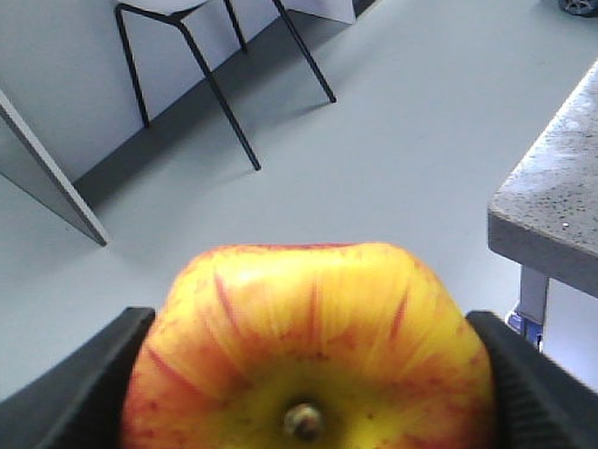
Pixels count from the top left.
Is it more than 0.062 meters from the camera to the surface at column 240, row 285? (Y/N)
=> Y
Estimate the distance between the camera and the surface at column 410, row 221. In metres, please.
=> 1.51 meters
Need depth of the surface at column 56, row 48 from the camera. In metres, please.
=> 1.68 meters
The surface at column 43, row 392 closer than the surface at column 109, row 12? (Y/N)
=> Y
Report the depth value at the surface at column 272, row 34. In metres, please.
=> 2.25 meters
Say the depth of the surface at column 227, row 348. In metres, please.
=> 0.10 meters
